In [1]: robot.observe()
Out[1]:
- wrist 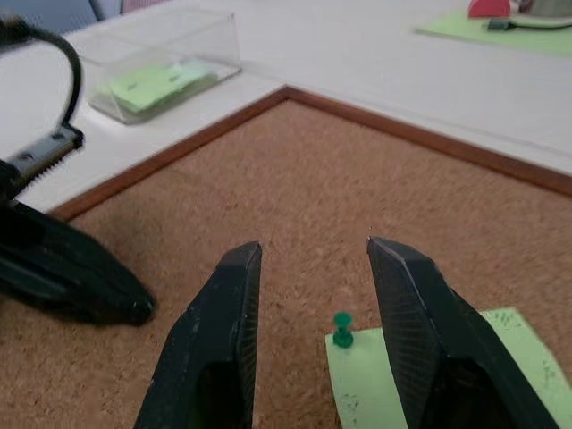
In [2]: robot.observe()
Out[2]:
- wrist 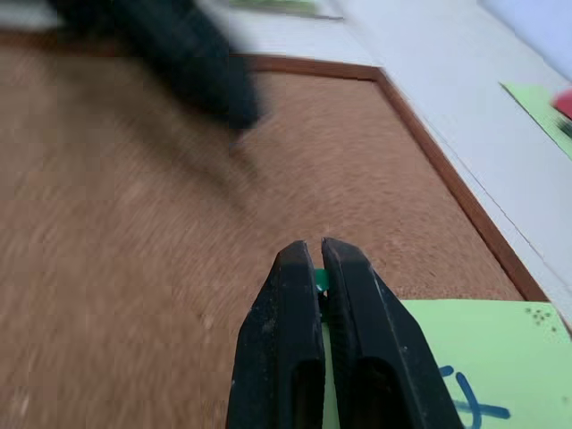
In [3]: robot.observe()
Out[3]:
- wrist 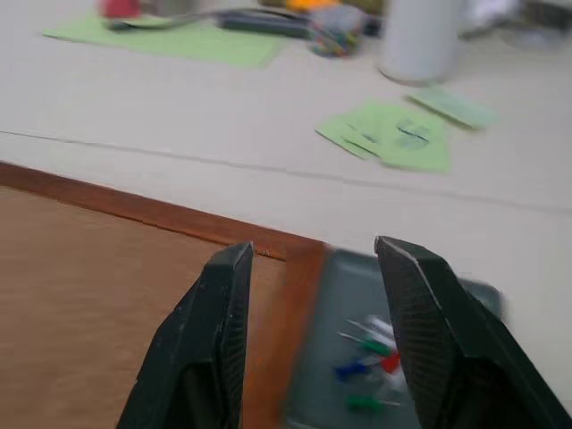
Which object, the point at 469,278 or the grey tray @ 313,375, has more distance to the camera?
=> the point at 469,278
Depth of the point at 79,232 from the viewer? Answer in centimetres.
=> 19.1 centimetres
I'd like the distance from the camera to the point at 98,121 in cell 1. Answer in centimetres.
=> 31.4 centimetres
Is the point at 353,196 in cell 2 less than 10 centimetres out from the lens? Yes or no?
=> no
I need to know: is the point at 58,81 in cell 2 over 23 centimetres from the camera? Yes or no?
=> no
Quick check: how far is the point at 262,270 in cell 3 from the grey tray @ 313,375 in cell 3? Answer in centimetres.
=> 5.4 centimetres
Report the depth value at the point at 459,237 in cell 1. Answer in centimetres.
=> 16.2 centimetres
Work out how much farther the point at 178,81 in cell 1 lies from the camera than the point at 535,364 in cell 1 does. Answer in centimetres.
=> 20.1 centimetres
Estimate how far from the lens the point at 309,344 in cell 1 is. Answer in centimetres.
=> 13.2 centimetres
